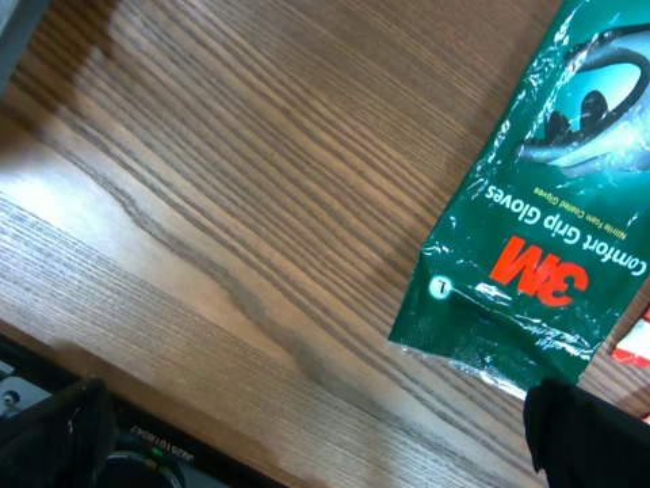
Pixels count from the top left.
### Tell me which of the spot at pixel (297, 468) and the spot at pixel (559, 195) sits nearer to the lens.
spot at pixel (559, 195)

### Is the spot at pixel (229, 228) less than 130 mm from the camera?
No.

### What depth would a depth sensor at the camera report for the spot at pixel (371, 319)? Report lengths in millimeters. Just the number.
286

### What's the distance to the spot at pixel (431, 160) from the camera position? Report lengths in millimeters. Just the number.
257

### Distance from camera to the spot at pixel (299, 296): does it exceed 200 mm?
Yes.

